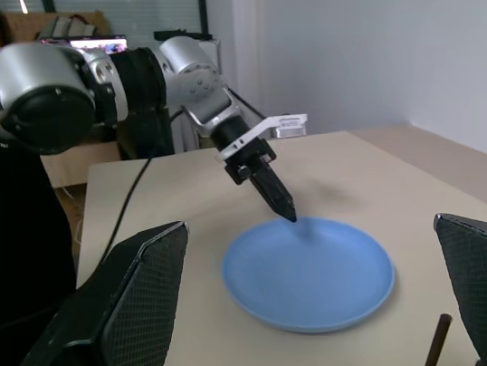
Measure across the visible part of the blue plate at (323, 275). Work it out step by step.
Physical size ≈ 17.9 cm
Opposite edges: (224, 275), (394, 275)
Size in pixels = 394 - 224 = 170 px
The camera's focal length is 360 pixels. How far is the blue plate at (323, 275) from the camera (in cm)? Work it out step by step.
Depth = focal length × physical size / size in pixels = 360 × 17.9 / 170 = 37.9 cm
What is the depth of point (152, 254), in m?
0.076
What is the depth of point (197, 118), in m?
0.424
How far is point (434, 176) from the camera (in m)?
0.650
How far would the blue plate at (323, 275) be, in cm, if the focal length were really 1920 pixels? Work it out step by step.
Depth = focal length × physical size / size in pixels = 1920 × 17.9 / 170 = 202.2 cm
